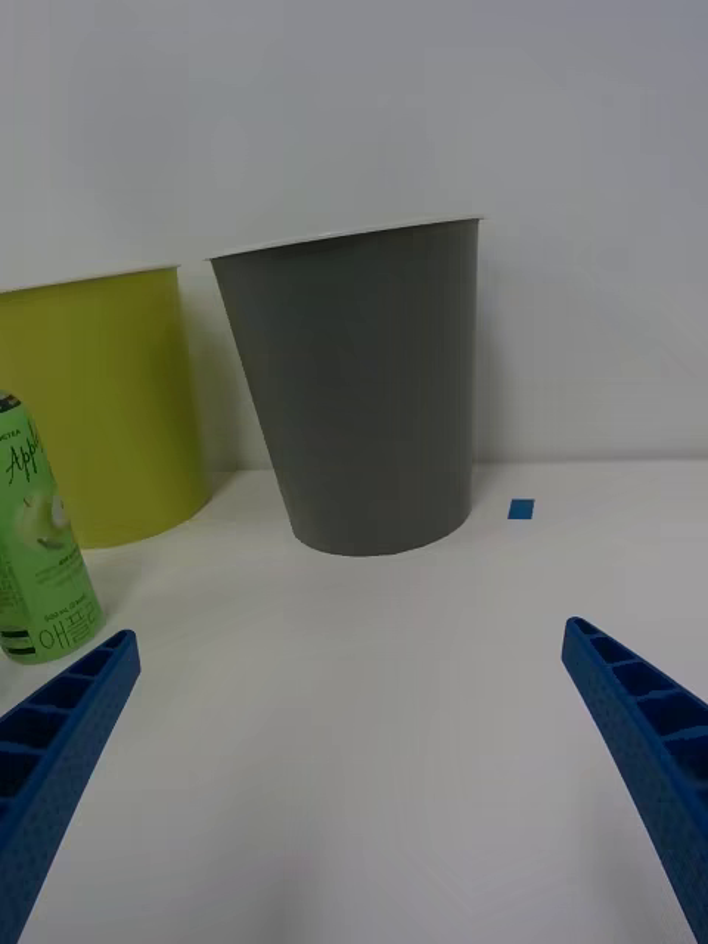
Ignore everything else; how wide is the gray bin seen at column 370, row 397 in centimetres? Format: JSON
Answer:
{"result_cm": 16.4}
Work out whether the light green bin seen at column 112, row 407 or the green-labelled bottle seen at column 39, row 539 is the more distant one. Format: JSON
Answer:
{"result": "light green bin"}
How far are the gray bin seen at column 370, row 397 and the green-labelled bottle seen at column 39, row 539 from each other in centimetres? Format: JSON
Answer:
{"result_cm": 22.6}
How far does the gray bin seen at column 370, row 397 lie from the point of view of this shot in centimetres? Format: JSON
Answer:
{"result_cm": 38.8}
